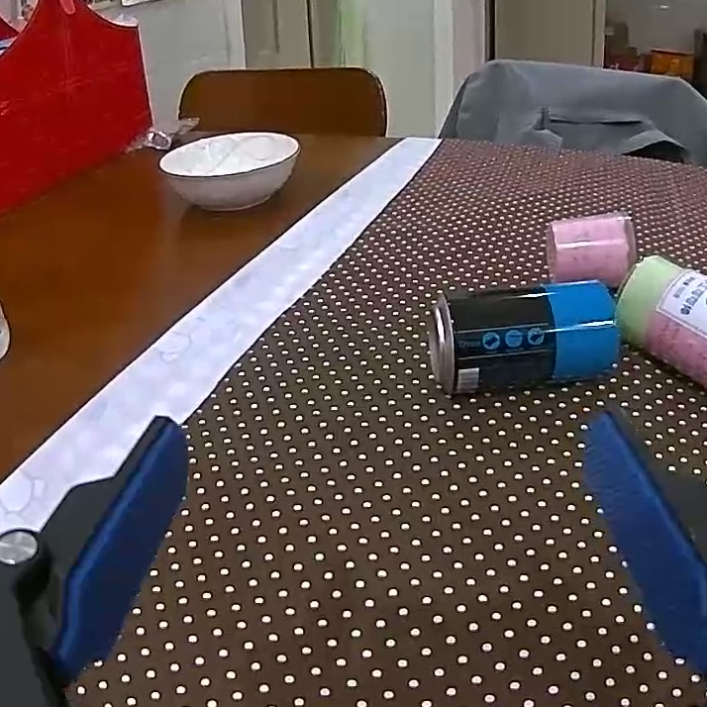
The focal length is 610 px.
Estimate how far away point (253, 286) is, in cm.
52.4
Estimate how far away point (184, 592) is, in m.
0.25
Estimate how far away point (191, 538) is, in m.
0.28
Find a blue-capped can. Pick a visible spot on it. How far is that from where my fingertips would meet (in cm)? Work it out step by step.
Where the fingertips would meet: pixel (383, 422), depth ≈ 13.1 cm
Blue-capped can: pixel (514, 339), depth ≈ 35.7 cm
Forward = object depth - fingertip depth = 35.7 - 13.1 = 22.6 cm
Right of the fingertips ≈ 7.8 cm
Down from the fingertips ≈ 1.0 cm
Total distance = √(forward² + right² + down²) = √(22.6² + 7.8² + 1.0²) = 23.9 cm
